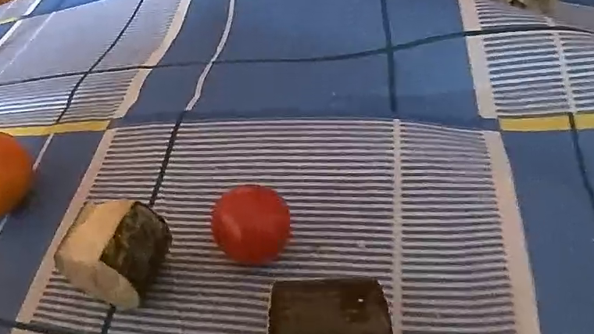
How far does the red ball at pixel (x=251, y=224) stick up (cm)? The red ball at pixel (x=251, y=224) stands 2 centimetres high.
